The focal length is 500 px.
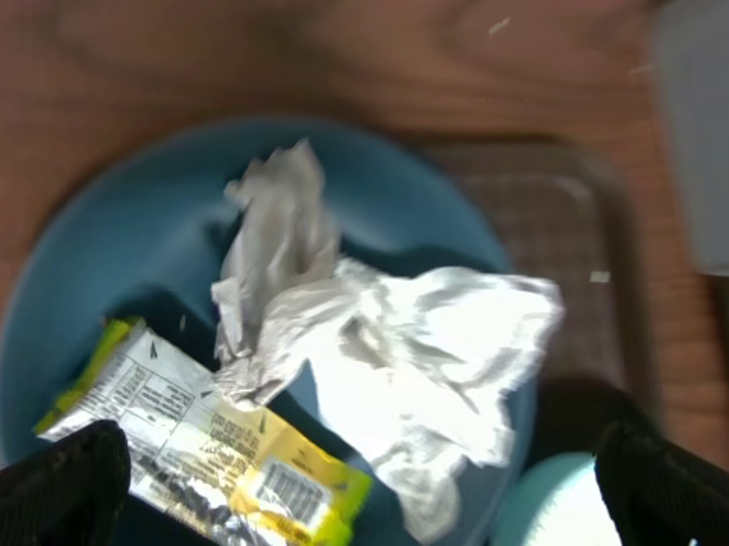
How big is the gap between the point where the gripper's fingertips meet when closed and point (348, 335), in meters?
0.11

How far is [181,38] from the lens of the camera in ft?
0.79

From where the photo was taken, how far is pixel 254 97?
9.74 inches

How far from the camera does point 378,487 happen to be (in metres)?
0.23

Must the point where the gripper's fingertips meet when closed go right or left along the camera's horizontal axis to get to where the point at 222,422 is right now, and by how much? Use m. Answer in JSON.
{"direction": "left", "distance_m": 0.053}

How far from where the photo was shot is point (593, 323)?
277mm

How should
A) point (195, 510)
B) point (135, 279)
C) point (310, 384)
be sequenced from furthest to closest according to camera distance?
1. point (310, 384)
2. point (135, 279)
3. point (195, 510)

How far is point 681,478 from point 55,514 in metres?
0.10

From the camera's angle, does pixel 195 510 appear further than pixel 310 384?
No

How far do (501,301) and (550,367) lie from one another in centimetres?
8.8

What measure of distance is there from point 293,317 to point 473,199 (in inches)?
5.22

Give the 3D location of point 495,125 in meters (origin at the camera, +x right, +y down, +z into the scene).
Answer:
(0.074, -0.084, 0.279)

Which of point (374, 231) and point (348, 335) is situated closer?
point (348, 335)

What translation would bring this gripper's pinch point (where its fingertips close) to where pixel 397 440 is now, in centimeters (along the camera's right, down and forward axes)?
(1.6, 4.1, 12.5)

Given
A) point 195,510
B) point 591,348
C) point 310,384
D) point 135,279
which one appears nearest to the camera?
point 195,510

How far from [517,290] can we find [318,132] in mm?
104

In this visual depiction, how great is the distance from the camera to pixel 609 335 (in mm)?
279

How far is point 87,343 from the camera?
7.62 inches

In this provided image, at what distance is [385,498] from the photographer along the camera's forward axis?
0.23m

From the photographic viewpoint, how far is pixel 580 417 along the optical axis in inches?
10.59

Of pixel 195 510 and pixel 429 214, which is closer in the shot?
pixel 195 510

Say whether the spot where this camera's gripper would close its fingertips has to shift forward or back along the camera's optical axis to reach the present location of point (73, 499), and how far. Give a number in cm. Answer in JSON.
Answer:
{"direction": "back", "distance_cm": 1.7}

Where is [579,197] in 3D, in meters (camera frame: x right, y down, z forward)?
(0.124, -0.043, 0.284)

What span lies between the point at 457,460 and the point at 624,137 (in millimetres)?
220

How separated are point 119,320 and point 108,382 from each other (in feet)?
0.10

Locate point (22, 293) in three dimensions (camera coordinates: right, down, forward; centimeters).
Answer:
(-11.8, 0.7, 16.8)

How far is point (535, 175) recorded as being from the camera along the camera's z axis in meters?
0.28
